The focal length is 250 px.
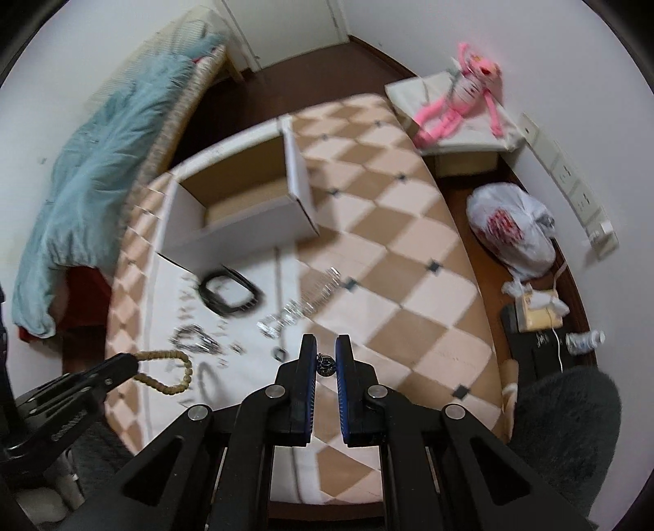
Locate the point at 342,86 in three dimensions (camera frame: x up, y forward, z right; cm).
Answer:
(113.0, 117.6, 10.1)

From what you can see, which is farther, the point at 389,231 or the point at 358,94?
the point at 358,94

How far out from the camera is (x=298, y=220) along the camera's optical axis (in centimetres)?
24.6

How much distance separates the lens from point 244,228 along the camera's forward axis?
243 mm

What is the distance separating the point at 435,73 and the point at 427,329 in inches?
46.75

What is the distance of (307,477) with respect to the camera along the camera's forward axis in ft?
0.61

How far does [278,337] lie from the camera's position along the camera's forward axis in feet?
0.81

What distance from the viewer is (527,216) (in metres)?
0.46

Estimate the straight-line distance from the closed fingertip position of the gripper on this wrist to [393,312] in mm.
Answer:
114

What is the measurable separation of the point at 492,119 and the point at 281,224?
0.75 meters

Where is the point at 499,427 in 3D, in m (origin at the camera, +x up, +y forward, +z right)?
(-0.136, 0.157, 0.159)

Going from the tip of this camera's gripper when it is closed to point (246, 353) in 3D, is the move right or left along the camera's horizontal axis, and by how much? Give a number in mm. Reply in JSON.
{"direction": "left", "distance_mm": 85}

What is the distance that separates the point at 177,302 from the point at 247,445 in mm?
312

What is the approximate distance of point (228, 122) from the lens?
1.34 m

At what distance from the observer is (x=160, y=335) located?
0.29 meters

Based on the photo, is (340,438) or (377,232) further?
(377,232)

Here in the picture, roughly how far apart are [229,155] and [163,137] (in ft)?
2.10

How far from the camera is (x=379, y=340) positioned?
220 millimetres

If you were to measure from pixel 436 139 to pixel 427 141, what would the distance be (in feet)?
0.15

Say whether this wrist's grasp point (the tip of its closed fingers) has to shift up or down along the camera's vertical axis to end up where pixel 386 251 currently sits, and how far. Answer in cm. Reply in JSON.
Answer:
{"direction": "up", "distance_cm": 6.3}

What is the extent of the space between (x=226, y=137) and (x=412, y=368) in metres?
1.55

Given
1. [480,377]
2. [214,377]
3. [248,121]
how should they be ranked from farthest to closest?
1. [248,121]
2. [214,377]
3. [480,377]

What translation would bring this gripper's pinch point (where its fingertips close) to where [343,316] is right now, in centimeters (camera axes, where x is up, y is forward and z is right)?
(0.0, 10.8, 1.6)

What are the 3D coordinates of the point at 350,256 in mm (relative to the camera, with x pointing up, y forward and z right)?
(22, 258, 26)

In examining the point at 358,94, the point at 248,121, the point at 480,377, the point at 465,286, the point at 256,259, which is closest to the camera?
the point at 480,377

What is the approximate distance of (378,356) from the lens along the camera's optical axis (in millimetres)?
215

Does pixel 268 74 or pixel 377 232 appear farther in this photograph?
pixel 268 74
